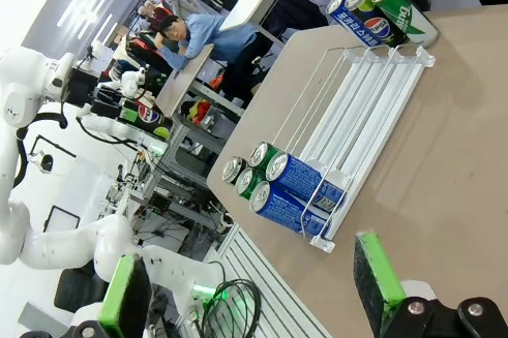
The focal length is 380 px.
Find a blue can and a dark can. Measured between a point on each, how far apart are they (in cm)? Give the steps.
Blue can: pixel (292, 174), depth ~ 56.3 cm
Dark can: pixel (358, 0), depth ~ 64.9 cm
Difference in the image plane ~ 33.8 cm
Depth difference = 64.9 - 56.3 = 8.6 cm
Distance = sqrt(difference in the image plane**2 + depth difference**2) = sqrt(33.8**2 + 8.6**2) = 34.9 cm
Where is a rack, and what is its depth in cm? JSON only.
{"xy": [354, 122], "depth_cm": 70.6}
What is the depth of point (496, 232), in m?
0.38
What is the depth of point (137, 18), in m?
5.04
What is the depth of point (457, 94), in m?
0.53
